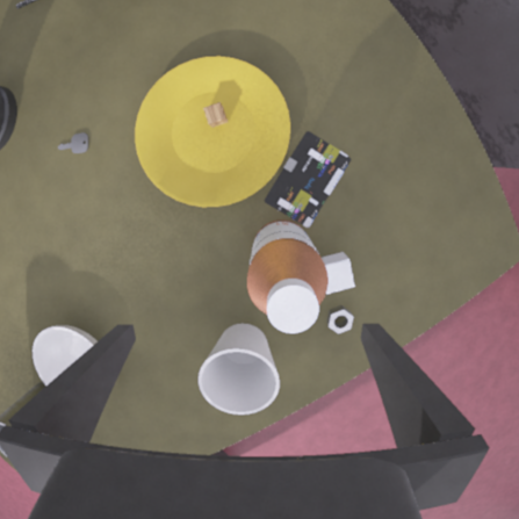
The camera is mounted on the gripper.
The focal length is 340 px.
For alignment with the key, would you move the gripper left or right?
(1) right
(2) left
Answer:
(2) left
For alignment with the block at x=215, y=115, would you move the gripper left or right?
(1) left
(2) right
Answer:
(1) left
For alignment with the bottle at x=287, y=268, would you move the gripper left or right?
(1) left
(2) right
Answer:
(2) right
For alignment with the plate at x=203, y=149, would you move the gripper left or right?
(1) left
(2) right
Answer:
(1) left
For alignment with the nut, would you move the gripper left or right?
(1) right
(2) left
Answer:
(1) right
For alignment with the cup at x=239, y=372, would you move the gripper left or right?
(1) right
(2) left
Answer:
(2) left
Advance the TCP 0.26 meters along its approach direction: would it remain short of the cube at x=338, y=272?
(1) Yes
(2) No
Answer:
(2) No
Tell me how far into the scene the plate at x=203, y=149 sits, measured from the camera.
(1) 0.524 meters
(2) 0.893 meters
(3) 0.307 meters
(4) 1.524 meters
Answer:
(3) 0.307 meters
